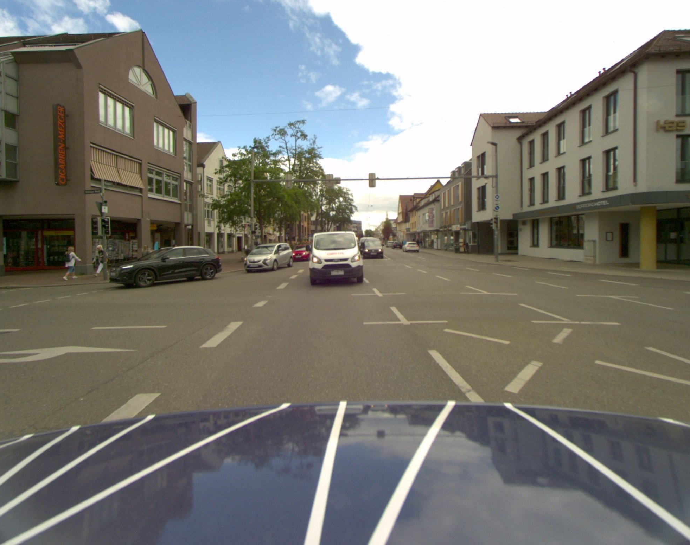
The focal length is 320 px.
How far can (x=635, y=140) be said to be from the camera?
52.3ft

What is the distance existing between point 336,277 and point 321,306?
2800mm

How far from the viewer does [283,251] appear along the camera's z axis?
67.0ft

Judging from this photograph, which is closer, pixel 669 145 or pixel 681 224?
pixel 669 145

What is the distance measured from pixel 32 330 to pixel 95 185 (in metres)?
14.0

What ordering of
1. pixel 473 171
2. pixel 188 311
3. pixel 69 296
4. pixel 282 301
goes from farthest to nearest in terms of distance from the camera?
1. pixel 473 171
2. pixel 69 296
3. pixel 282 301
4. pixel 188 311

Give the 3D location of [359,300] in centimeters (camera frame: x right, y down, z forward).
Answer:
(41, 80, 949)

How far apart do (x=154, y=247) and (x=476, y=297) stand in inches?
860

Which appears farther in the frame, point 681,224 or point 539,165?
point 539,165

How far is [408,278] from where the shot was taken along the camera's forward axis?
47.1 feet

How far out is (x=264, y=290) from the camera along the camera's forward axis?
38.6ft

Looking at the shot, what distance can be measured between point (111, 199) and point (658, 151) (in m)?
29.4

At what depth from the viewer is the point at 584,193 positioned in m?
20.3

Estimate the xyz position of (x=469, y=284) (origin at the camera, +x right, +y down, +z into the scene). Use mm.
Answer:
(4710, 437, 12268)

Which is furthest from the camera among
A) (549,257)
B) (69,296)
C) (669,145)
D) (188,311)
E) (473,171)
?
(473,171)

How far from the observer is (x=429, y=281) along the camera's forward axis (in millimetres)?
13142

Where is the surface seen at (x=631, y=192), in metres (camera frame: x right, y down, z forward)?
(14.98, -4.18, 16.43)

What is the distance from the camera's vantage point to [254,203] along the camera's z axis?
27307 mm

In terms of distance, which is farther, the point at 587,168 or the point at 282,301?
the point at 587,168

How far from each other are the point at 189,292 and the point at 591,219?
74.6 feet

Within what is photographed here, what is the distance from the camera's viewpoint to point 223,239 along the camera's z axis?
5053 centimetres

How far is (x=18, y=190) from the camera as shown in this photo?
16763 mm

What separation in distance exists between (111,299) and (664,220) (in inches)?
1110
